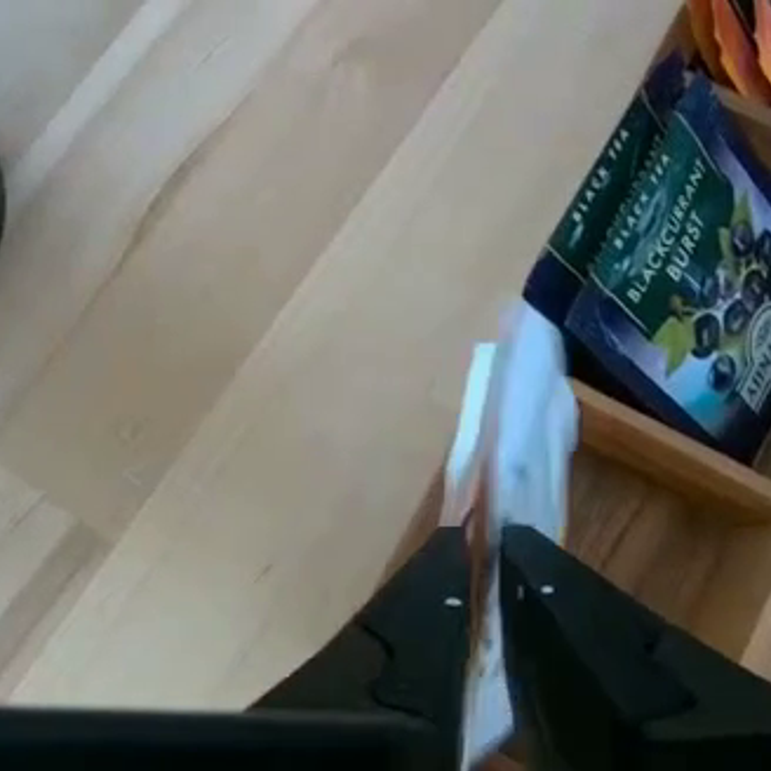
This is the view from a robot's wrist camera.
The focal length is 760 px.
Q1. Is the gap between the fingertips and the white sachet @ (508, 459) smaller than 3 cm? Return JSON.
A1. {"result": true}

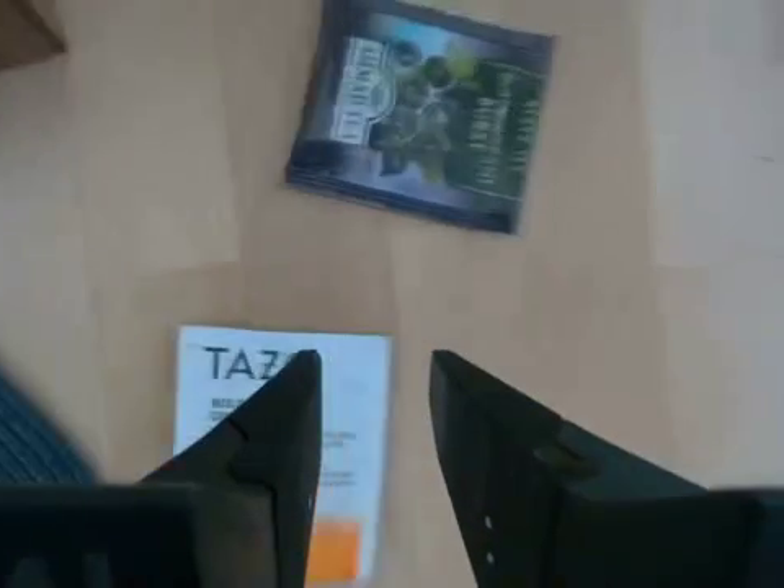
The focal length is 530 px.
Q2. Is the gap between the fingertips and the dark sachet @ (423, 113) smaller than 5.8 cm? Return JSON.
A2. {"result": false}

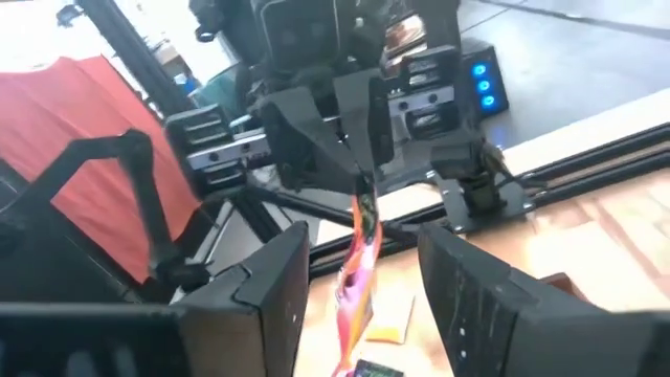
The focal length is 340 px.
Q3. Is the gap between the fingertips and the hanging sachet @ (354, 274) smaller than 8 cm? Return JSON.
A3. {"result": true}

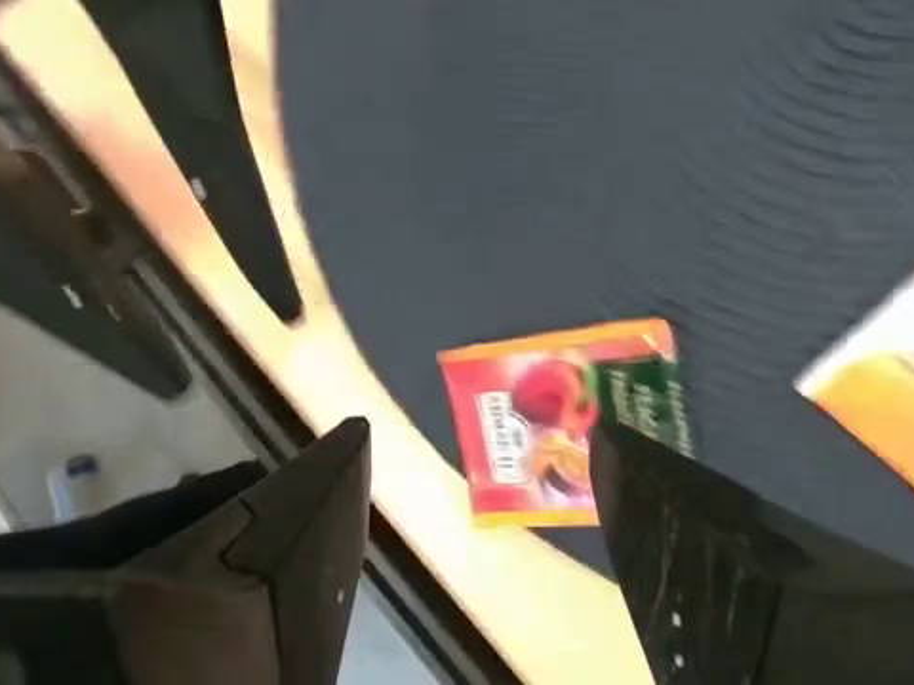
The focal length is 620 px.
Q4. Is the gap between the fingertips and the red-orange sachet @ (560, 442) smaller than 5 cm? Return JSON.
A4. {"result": false}

